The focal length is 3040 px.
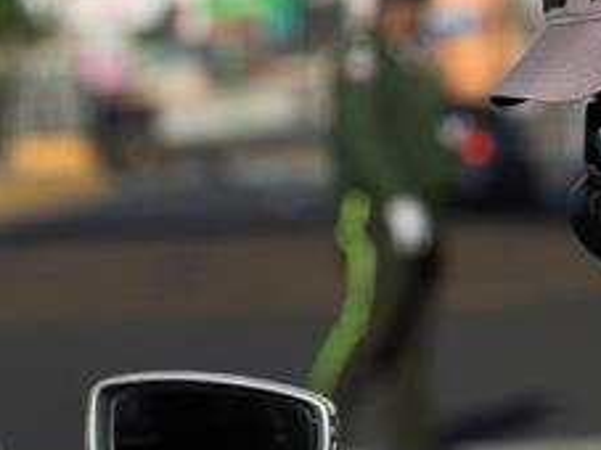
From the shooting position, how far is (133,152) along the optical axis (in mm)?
60655

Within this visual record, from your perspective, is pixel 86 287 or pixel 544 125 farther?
pixel 544 125

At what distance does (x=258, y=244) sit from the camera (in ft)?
90.6

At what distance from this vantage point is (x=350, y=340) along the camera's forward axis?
35.3ft

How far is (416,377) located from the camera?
10878 mm

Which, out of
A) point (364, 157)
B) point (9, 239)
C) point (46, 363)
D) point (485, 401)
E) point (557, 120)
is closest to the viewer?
point (364, 157)

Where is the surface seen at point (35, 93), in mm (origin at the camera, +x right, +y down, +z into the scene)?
(-5127, -2546, 59399)

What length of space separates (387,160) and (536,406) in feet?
8.85

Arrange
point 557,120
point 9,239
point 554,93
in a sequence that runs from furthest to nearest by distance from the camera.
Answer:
point 557,120
point 9,239
point 554,93

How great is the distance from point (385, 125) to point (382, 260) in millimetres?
481

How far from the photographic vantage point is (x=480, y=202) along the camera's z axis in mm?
33258

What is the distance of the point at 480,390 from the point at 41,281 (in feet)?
33.6

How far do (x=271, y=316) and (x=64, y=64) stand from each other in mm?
43716

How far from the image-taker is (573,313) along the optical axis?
58.4 feet

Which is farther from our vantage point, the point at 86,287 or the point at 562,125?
the point at 562,125

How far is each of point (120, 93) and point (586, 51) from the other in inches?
2365

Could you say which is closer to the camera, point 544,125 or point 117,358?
point 117,358

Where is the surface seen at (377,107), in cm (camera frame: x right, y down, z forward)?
(27, -41, 1071)

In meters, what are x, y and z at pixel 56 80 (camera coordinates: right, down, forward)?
(-4.74, -2.82, 59.65)

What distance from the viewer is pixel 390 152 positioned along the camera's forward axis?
10.8 meters

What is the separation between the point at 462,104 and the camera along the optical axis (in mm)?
34587

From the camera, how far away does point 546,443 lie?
11.8 metres

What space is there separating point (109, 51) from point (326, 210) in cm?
3572
